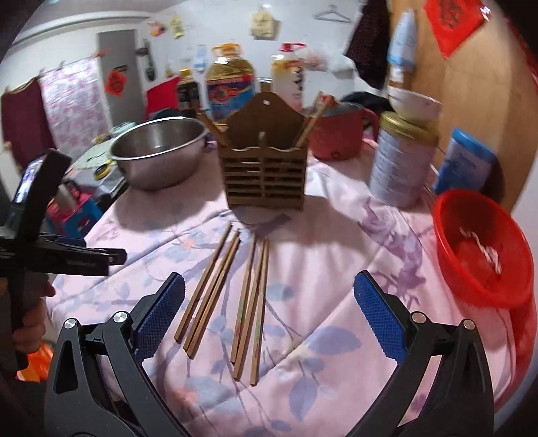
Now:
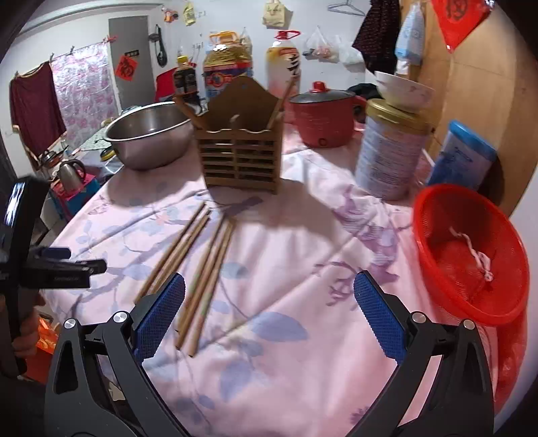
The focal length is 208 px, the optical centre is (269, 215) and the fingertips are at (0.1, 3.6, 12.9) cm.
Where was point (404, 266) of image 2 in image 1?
[429, 268]
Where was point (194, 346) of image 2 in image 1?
[255, 374]
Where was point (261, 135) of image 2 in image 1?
[291, 154]
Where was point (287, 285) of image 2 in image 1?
[334, 300]
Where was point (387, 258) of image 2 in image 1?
[414, 263]
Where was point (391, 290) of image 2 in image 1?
[421, 291]
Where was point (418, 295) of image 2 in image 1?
[445, 293]
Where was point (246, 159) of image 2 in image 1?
[273, 177]
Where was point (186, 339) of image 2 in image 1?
[244, 368]
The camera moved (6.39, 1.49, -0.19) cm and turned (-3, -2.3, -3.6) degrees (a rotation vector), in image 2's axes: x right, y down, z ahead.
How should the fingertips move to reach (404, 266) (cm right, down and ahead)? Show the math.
Match in image 1: (429, 268)
Lens distortion: too large to triangulate
Depth: about 24.2 cm
Right of the camera: about 19.1 cm
Down from the camera: about 7.2 cm
Offset = (right, down, depth) - fingertips = (19.1, 7.2, 24.2) - (0.1, 3.6, 12.9) = (19.0, 3.6, 11.3) cm
Between the fingers? no
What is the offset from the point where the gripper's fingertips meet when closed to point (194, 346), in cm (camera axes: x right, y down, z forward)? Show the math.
Match in image 1: (255, 374)
Lens distortion: too large to triangulate
Depth: about 18.4 cm
Right of the camera: about -8.3 cm
Down from the camera: about 14.5 cm
Offset = (right, down, depth) - fingertips = (-8.3, 14.5, 18.4) - (0.1, 3.6, 12.9) = (-8.4, 10.9, 5.5) cm
Between the fingers? no
